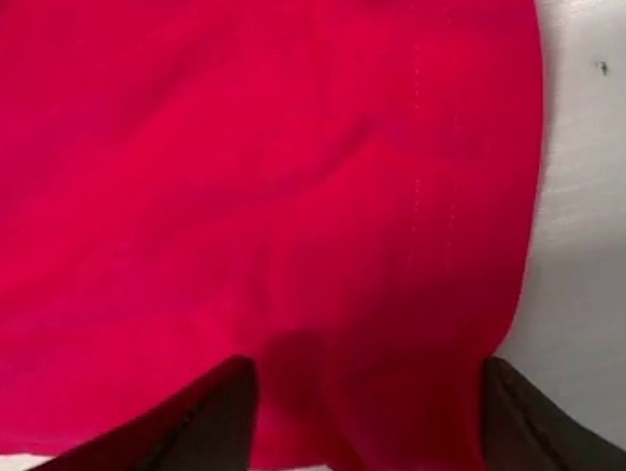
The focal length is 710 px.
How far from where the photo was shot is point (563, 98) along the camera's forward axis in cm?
12.4

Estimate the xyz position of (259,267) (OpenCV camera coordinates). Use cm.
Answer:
(-1.1, 0.7, 15.3)

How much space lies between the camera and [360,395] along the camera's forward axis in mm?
153

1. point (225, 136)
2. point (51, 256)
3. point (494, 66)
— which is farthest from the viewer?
point (51, 256)

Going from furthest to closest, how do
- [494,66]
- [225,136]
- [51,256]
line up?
1. [51,256]
2. [225,136]
3. [494,66]

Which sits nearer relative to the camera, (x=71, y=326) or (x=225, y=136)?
(x=225, y=136)

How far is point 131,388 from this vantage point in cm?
17.4

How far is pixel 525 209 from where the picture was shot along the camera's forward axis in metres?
0.132

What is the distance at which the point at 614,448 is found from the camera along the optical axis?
90 millimetres

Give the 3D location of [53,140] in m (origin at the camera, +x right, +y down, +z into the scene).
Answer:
(-0.055, -0.020, 0.160)

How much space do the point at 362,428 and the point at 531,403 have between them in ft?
0.172

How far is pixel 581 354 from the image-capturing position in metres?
0.137

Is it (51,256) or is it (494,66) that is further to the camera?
(51,256)

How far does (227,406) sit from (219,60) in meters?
0.066

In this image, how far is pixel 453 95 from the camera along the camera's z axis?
13.0 cm

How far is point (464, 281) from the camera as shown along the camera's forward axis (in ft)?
0.459

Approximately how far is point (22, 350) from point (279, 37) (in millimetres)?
100

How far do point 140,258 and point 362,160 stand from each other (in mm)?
56

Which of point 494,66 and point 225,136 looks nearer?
point 494,66

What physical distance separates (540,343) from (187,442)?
0.074 meters

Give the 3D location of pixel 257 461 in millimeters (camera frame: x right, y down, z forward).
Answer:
(-13, 54, 169)

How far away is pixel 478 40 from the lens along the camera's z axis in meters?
0.126

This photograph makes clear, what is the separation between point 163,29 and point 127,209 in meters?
0.039
